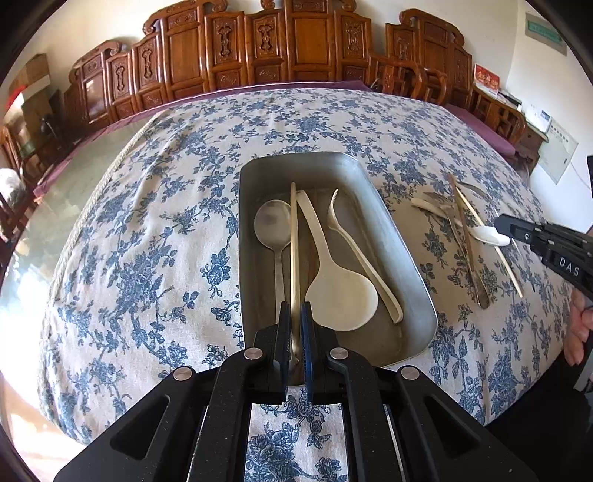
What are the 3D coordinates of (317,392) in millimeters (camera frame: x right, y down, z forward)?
(7, 47, 66)

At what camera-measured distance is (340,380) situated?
2.71 inches

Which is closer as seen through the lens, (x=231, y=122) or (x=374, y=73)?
(x=231, y=122)

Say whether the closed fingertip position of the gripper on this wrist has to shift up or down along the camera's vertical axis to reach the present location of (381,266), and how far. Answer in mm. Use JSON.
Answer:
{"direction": "up", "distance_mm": 21}

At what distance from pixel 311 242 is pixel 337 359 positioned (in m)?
0.15

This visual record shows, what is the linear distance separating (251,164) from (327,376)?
0.672 feet

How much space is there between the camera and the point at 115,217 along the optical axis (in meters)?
0.26

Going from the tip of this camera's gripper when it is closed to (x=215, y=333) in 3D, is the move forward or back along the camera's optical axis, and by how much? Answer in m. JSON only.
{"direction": "forward", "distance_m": 0.042}

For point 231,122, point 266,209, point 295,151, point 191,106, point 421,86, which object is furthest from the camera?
point 421,86

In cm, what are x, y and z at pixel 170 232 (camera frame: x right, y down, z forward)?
(-14.6, -2.3, 23.5)

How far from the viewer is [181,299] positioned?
0.624ft

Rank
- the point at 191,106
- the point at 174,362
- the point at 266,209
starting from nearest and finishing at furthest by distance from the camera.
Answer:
the point at 174,362 → the point at 266,209 → the point at 191,106

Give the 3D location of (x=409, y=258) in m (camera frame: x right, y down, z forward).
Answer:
(0.083, 0.005, 0.152)

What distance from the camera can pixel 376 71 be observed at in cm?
88.2

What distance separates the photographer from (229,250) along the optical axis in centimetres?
22.1

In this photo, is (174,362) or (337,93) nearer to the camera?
(174,362)

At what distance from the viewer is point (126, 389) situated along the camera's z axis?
135 millimetres

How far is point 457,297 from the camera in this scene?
0.19 meters

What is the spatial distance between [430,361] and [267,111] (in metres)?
0.53

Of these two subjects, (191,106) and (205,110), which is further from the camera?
(191,106)

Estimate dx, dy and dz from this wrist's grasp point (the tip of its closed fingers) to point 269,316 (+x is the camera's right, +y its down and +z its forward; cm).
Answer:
(-2.2, 1.8, 5.3)

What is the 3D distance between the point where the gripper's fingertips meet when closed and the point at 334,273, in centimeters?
6.7

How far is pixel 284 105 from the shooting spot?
46.0 cm

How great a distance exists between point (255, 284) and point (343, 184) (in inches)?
5.93

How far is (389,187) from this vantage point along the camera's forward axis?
280 mm

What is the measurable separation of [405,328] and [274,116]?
1.447 feet

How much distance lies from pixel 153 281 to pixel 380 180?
0.30m
